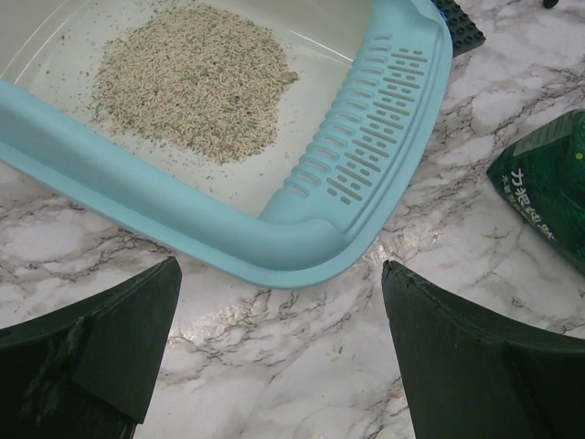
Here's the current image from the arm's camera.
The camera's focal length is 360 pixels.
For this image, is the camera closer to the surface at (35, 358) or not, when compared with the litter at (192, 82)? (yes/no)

Yes.

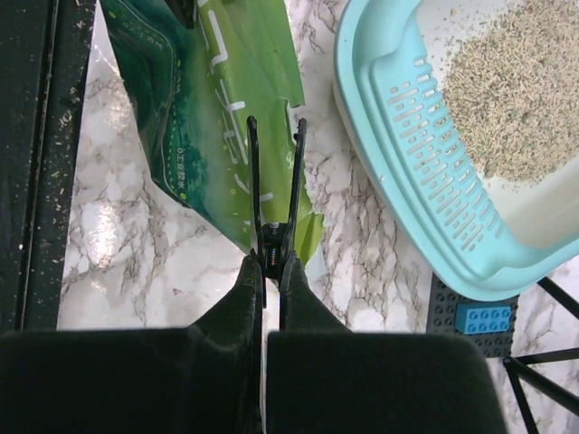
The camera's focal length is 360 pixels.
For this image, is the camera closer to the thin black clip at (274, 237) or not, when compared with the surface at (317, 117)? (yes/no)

Yes.

